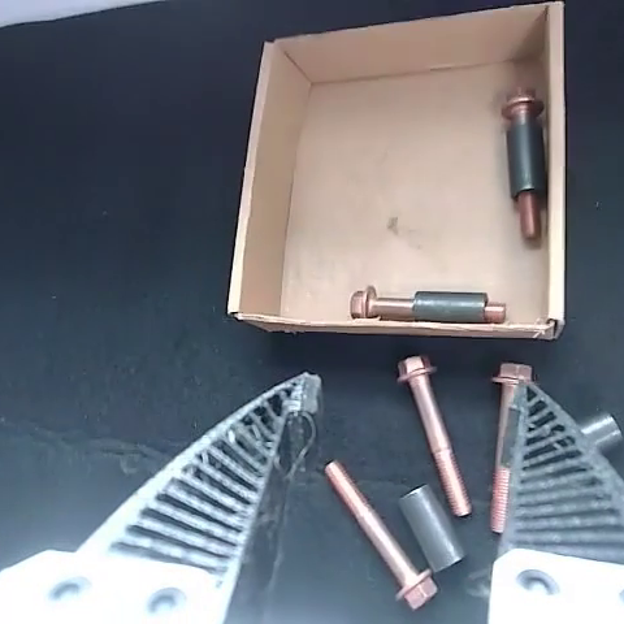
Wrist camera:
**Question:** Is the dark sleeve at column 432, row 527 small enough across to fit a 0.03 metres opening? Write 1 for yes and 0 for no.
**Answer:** 1

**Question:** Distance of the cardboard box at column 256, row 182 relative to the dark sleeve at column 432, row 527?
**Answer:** 18.6 centimetres

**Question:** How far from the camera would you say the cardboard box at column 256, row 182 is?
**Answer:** 30.2 centimetres

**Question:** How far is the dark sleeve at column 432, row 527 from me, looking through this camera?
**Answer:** 26.6 centimetres

